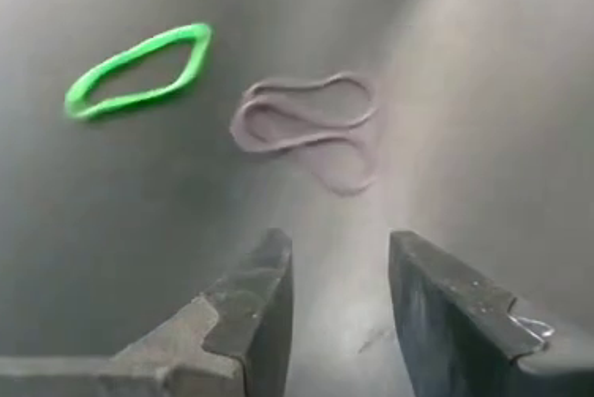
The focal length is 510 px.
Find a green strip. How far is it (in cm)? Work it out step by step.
Position in the image: (195, 32)
Edge pixels: (67, 113), (209, 41)
Span in the image = √((209 - 67)² + (113 - 41)²) = 159 px
Real span ≈ 8.1 cm
Distance from the camera = focal length × real span / span in the image = 510 × 8.1 / 159 = 26.0 cm
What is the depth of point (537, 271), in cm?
25.0
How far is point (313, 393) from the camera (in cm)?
21.8
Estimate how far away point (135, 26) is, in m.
0.271
